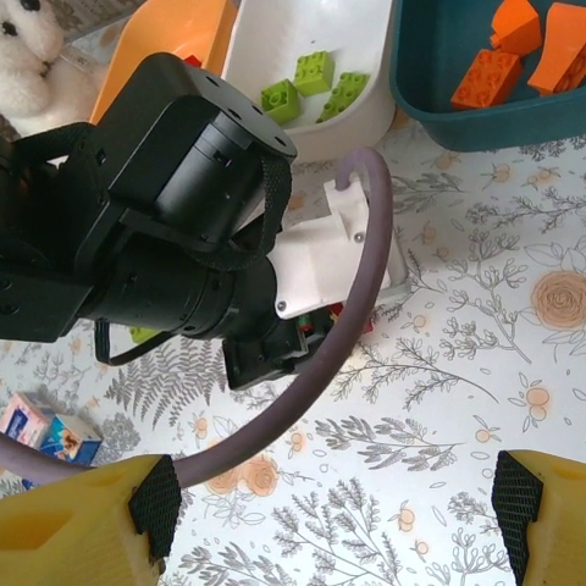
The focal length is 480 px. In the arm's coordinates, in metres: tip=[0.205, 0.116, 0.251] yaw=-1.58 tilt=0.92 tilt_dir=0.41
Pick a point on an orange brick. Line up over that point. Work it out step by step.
Orange brick: pixel (491, 78)
Where the gripper would land: (519, 473)
Offset right in the picture ≈ 0.026 m (measured in the arm's xy plane; from this camera angle, the point appears left of the landing spot)
Offset up in the picture ≈ 0.274 m
Picture right, in the arm's axes = (cos(yaw), sin(yaw)) = (cos(-1.58), sin(-1.58)) = (-0.009, -1.000)
Picture up, in the arm's axes = (-sin(yaw), cos(yaw)) = (1.000, -0.009)
Move = offset right · picture right + offset up · picture up = 0.026 · (-0.009, -1.000) + 0.274 · (1.000, -0.009) = (0.274, -0.028) m
New position = tip + move = (0.205, 0.116) + (0.274, -0.028) = (0.479, 0.088) m
Length of the move = √(0.274² + (-0.028)²) = 0.275 m
Already lined up (within 0.02 m)? 0.275 ≥ 0.02, so no
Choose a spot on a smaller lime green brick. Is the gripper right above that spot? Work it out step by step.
Smaller lime green brick: pixel (315, 72)
Where the gripper would land: (519, 473)
Offset right in the picture ≈ -0.120 m
Offset up in the picture ≈ 0.348 m
Picture right, in the arm's axes = (cos(yaw), sin(yaw)) = (cos(-1.58), sin(-1.58)) = (-0.009, -1.000)
Picture up, in the arm's axes = (-sin(yaw), cos(yaw)) = (1.000, -0.009)
Move = offset right · picture right + offset up · picture up = -0.120 · (-0.009, -1.000) + 0.348 · (1.000, -0.009) = (0.349, 0.117) m
New position = tip + move = (0.205, 0.116) + (0.349, 0.117) = (0.554, 0.233) m
Length of the move = √(0.349² + 0.117²) = 0.368 m
Lined up (within 0.02 m)? 0.368 ≥ 0.02, so no
